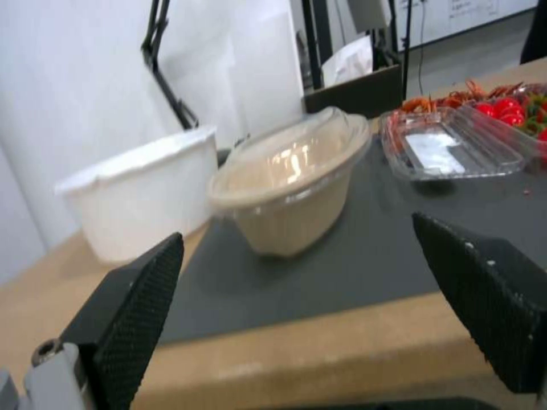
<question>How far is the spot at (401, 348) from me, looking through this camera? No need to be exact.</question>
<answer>15 centimeters</answer>
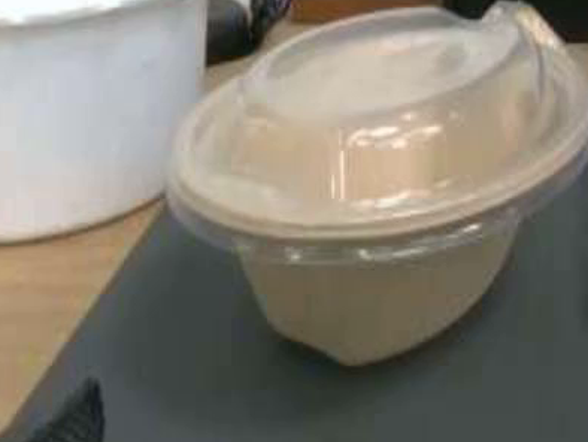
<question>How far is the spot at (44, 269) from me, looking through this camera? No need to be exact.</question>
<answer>36 centimeters</answer>
